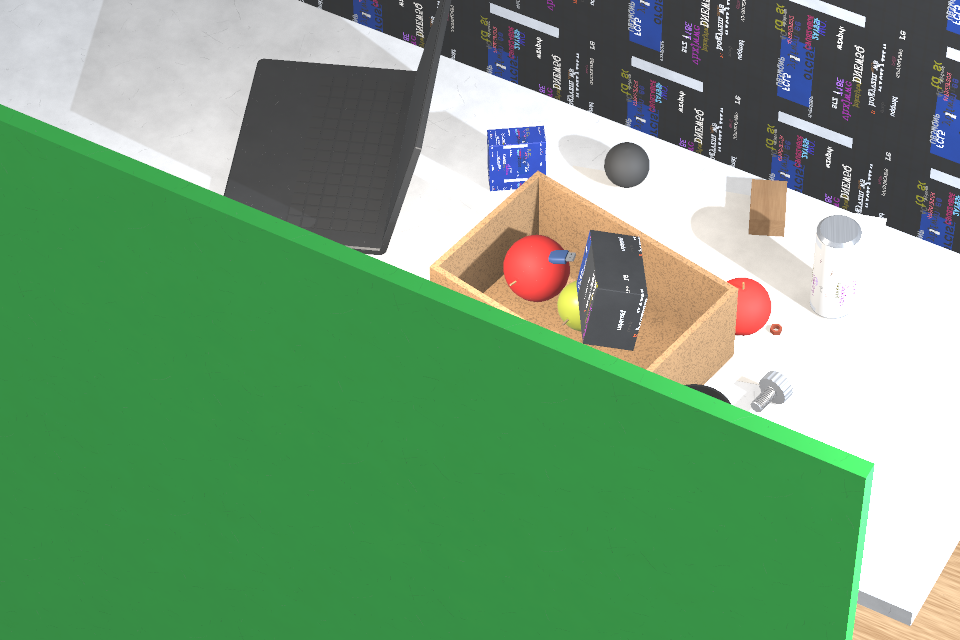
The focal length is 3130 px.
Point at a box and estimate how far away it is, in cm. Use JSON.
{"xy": [515, 156], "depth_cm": 385.7}
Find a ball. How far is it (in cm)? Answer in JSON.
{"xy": [626, 164], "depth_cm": 385.8}
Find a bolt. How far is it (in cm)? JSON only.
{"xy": [772, 390], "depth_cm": 365.0}
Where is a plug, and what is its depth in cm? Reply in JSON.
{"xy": [561, 256], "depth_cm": 370.5}
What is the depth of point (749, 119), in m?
4.280
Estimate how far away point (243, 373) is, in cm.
336.9
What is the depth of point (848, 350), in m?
3.721
